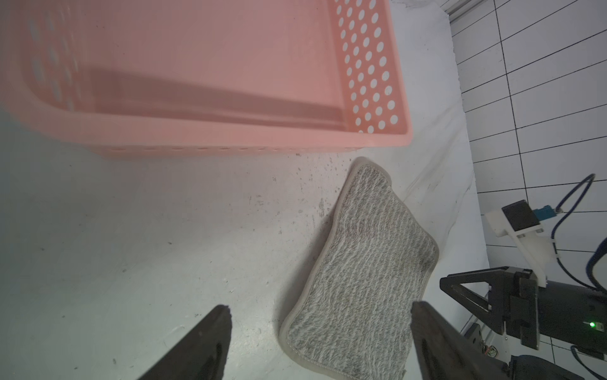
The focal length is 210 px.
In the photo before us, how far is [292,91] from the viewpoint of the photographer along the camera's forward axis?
23.1cm

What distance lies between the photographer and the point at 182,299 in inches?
6.04

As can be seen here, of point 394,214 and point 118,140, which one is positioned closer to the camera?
point 118,140

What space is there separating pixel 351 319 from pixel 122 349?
0.687ft

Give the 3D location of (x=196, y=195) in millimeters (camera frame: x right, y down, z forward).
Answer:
(-89, 4, 166)

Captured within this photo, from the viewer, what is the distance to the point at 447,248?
43.2cm

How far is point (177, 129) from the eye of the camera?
9.6 centimetres

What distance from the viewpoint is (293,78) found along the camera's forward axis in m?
0.235

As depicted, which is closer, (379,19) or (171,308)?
(171,308)

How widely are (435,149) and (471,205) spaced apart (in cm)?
21.6

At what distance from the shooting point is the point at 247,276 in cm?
18.3

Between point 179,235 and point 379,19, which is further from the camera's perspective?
point 379,19

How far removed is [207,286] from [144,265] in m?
0.045

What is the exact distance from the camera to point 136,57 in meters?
0.150

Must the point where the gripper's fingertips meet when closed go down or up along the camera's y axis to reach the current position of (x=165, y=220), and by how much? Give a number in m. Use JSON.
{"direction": "up", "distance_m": 0.030}

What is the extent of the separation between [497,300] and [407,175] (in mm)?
192

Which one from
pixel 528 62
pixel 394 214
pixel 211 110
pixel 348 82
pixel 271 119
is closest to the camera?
pixel 211 110

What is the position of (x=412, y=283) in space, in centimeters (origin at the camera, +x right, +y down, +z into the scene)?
(16.0, 13.8, 33.8)

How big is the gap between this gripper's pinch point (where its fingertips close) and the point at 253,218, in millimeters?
113

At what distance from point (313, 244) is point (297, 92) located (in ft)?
0.515

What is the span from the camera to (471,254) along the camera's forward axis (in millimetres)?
510

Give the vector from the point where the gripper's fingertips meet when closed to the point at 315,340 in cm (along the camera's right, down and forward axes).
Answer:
(0.4, 9.3, 12.3)

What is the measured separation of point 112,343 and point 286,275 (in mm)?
124

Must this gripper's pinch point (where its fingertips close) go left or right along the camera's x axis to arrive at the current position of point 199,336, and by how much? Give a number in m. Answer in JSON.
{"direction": "left", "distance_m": 0.036}

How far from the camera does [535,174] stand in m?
0.505

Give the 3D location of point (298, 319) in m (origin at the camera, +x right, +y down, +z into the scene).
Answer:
(-0.013, 0.118, 0.209)

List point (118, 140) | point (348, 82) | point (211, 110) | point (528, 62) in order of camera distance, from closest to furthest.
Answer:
1. point (118, 140)
2. point (211, 110)
3. point (348, 82)
4. point (528, 62)
